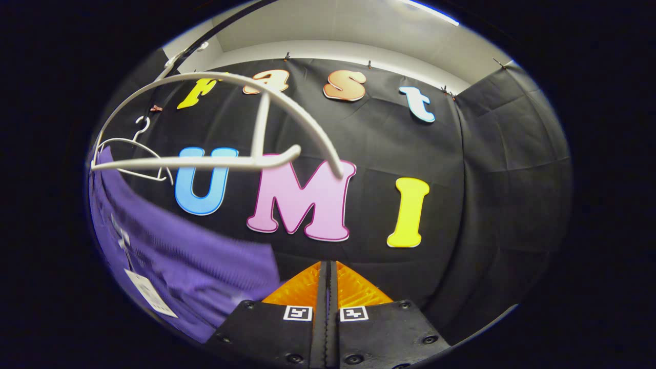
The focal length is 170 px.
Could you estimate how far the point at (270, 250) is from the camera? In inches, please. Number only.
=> 19.8
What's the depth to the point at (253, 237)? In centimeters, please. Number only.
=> 50.4
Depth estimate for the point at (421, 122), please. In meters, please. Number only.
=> 0.645
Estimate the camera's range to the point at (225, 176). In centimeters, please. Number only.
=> 52.1
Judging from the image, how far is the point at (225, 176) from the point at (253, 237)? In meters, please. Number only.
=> 0.273
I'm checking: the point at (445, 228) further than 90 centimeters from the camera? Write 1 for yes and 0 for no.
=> 0
